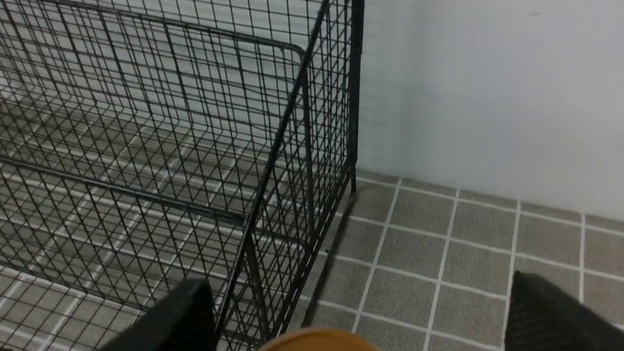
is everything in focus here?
No, the dark shapes at the bottom edge are blurry.
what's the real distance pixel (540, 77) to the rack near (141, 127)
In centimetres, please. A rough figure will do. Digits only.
36
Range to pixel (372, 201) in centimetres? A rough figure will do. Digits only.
46
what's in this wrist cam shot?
A black wire mesh basket or rack stands on a grey tiled surface by a pale wall, with a rounded orange object at the bottom edge between blurry dark gripper fingers.
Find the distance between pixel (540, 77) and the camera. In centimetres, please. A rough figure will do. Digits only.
36
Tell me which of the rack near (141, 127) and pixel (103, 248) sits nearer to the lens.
pixel (103, 248)
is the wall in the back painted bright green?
No, it's plain white or pale grey.
